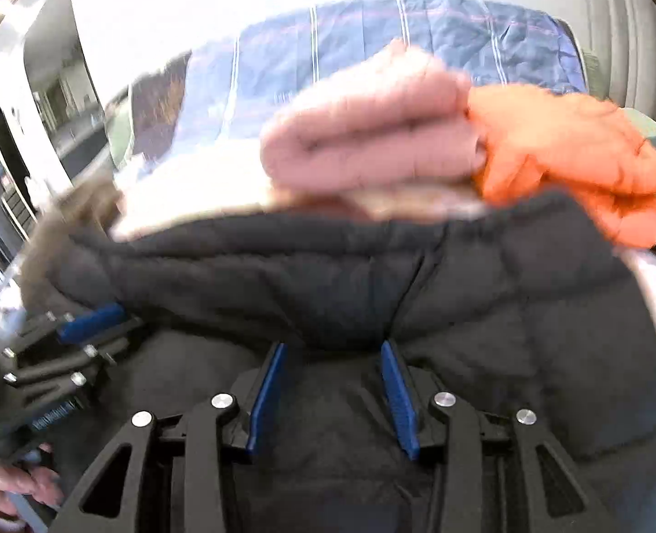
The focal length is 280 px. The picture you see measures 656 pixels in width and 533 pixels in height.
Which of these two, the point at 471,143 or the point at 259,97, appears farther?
the point at 259,97

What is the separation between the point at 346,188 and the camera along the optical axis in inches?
10.35

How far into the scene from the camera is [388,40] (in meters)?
0.688

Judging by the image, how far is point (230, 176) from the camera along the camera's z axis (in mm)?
584

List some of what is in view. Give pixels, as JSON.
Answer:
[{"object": "orange puffer jacket", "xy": [568, 148]}]

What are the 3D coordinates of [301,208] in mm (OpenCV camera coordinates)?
(-27, -59, 281)

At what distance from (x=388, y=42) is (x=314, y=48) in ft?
0.801

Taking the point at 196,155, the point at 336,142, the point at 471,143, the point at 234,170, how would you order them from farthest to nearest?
the point at 196,155 → the point at 234,170 → the point at 336,142 → the point at 471,143

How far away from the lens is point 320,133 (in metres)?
0.239

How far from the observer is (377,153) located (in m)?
0.237

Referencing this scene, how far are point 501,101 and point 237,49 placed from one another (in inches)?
39.03

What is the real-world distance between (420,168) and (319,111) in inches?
4.11

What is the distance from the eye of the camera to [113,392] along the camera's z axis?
118 millimetres

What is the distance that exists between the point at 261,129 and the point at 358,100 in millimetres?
712

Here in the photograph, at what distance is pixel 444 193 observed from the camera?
242 millimetres

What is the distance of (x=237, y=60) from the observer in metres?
0.812

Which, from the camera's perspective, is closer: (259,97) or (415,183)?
(415,183)

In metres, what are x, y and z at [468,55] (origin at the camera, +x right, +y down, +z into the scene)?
(0.438, -0.683, 0.632)
